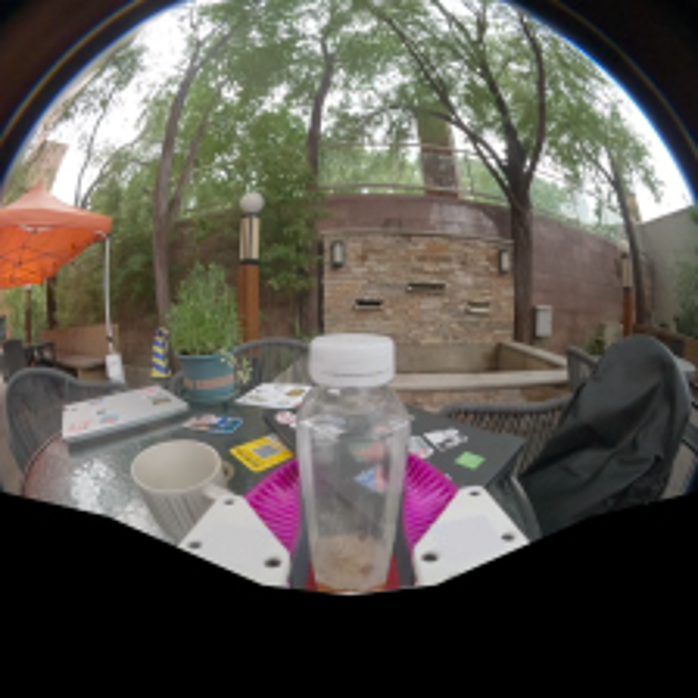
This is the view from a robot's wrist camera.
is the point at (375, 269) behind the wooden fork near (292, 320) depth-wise There isn't a wooden fork in this view.
Which of the leafy green plant near (204, 313) and the point at (472, 415) is at the front, depth-wise? The leafy green plant near (204, 313).
What is the Euclidean distance between the point at (278, 266) and the stone-faced outdoor fireplace wall near (415, 282) in meters? 1.70 m.
I'd like the distance from the camera to the point at (278, 272). Answer in meters. 2.83 m.
Depth to the point at (525, 213), please. Answer in meters. 2.90 m.
